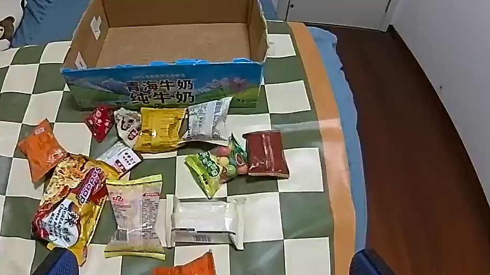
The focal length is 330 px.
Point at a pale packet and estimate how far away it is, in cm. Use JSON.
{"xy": [135, 219], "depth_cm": 47.5}
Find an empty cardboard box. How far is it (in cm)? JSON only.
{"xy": [173, 29], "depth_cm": 68.3}
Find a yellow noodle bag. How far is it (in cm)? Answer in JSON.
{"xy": [72, 205], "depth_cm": 47.5}
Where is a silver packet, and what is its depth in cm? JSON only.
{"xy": [208, 220], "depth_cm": 46.3}
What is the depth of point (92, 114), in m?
0.560
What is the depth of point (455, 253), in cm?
121.2
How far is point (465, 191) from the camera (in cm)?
139.3
